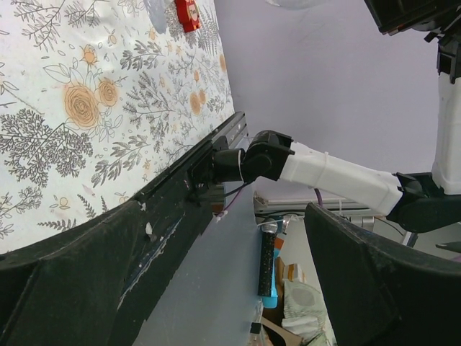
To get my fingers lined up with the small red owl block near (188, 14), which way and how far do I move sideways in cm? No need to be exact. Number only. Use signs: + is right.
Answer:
-6
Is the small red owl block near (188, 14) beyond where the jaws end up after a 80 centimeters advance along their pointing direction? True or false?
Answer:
false
